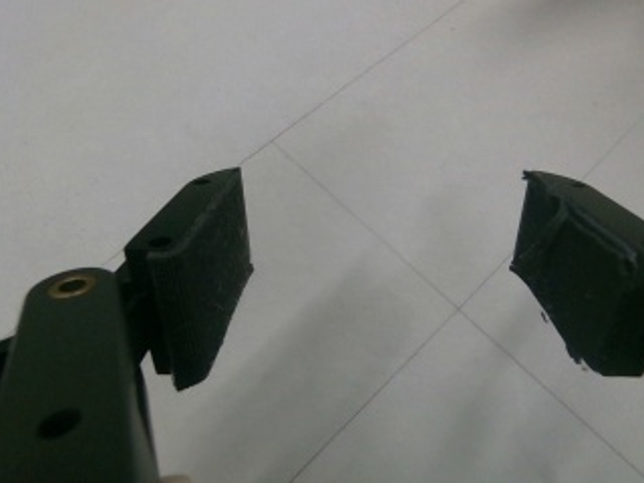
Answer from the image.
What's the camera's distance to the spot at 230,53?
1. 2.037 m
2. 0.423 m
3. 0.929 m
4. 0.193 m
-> 4
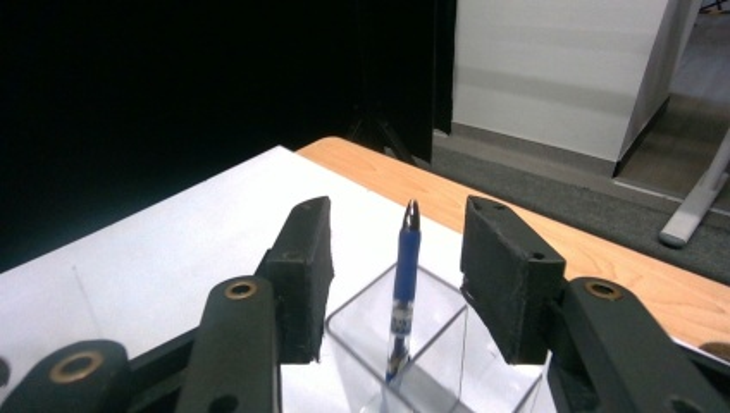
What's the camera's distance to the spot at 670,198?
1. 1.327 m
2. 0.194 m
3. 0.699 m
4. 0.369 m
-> 1
